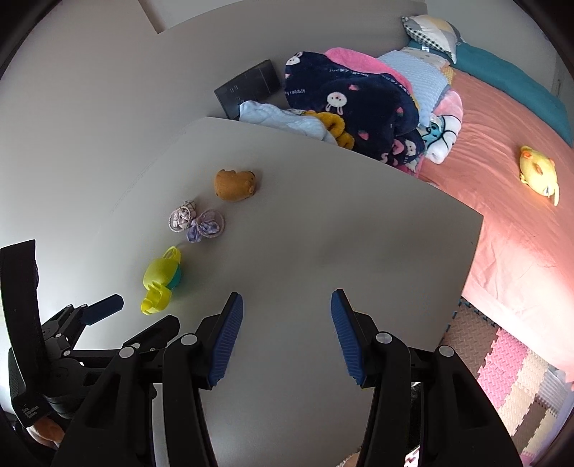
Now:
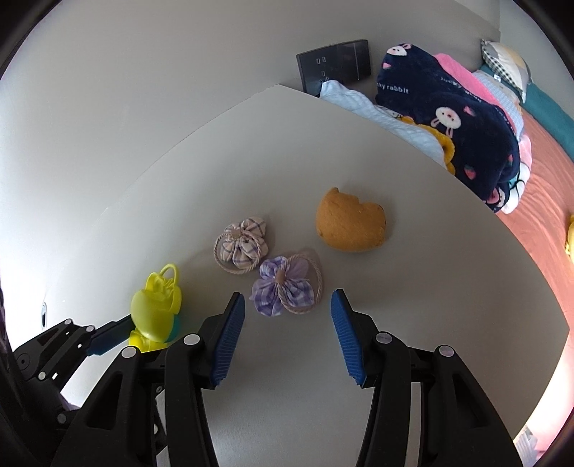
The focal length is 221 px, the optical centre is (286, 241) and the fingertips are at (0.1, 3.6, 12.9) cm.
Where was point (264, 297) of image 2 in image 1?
[191, 233]
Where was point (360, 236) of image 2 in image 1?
[234, 188]
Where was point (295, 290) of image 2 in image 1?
[206, 226]
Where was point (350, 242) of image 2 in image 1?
[231, 193]
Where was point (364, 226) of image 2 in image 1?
[235, 182]
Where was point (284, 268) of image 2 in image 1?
[201, 217]
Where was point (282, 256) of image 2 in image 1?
[201, 213]
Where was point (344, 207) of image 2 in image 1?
[224, 176]
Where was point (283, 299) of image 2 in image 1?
[200, 231]
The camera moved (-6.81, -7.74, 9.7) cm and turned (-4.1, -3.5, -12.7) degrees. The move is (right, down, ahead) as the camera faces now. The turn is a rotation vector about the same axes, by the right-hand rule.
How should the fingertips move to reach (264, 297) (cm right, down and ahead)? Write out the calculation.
Same point in image 1: (191, 233)
Lens distortion: small
Without the rotation = (191, 233) rotated by (4.1, 3.5, 12.7) degrees = (211, 199)
Parallax in y = 199 - 297 = -98 px
Pixels from centre = 199 - 241 = -42 px
Depth = (focal length * move down - pixels from centre * move ahead) / parallax = (221 * (-7.74) - (-42) * 9.7) / (-98) = (-1710.54 - (-407.4)) / (-98) = -1303.14 / (-98) = 13.3 cm
Right of the camera: about -1.4 cm
Down from the camera: about 3.5 cm
Offset = (right, down, depth) - fingertips = (-1.4, 3.5, 13.3) - (0.1, 3.6, 12.9) = (-1.5, -0.1, 0.4) cm
Between the fingers? yes
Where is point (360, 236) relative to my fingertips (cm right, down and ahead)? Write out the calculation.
Same point in image 1: (234, 188)
Lens distortion: small
Without the rotation = (234, 188) rotated by (4.1, 3.5, 12.7) degrees = (262, 163)
Parallax in x = 262 - 360 = -98 px
Pixels from centre = 262 - 286 = -24 px
Depth = (focal length * move right - pixels from centre * move ahead) / parallax = (221 * (-6.81) - (-24) * 9.7) / (-98) = (-1505.01 - (-232.8)) / (-98) = -1272.21 / (-98) = 13.0 cm
Right of the camera: about 4.6 cm
Down from the camera: about -0.3 cm
Offset = (right, down, depth) - fingertips = (4.6, -0.3, 13.0) - (0.1, 3.6, 12.9) = (4.5, -3.9, 0.1) cm
Between the fingers? no
